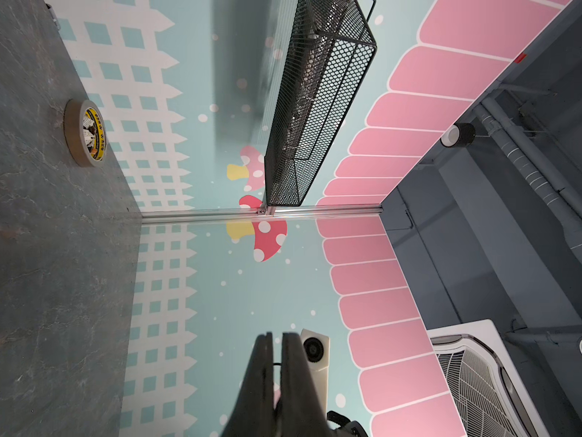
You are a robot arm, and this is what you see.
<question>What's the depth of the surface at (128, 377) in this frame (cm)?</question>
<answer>61.3</answer>
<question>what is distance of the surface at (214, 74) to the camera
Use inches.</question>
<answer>18.5</answer>
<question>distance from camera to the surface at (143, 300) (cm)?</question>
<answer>70.8</answer>
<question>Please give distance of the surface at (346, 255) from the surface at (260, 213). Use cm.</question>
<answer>36.9</answer>
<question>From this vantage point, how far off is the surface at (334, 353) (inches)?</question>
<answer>31.1</answer>
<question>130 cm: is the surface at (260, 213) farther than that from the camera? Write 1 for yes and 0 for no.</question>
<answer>0</answer>
